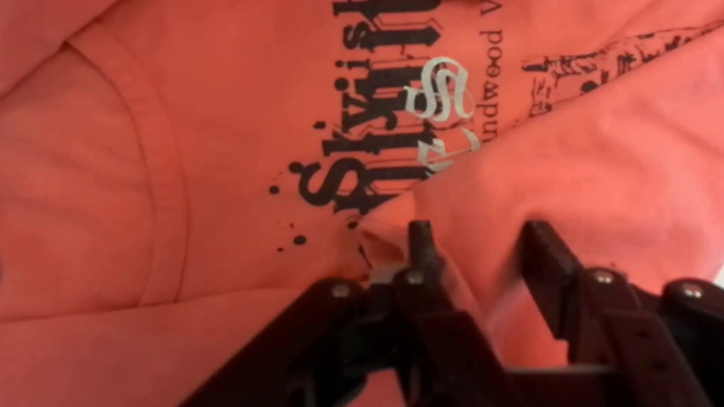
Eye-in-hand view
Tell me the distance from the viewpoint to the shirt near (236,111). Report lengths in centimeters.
19.8 cm
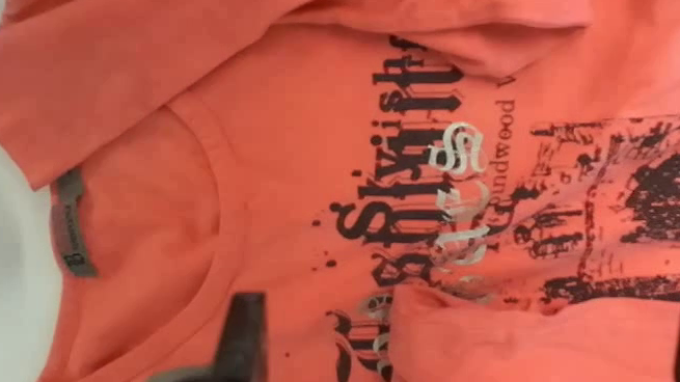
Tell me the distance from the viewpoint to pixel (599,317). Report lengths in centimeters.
35.2 cm
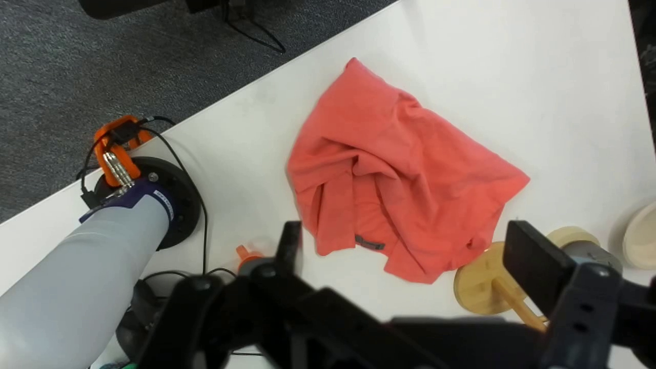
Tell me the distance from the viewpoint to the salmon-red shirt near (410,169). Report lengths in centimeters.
59.1 cm
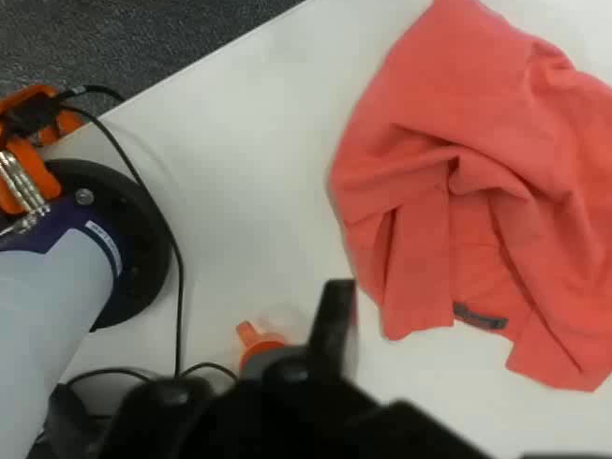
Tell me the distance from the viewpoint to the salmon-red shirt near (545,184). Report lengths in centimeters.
56.6 cm
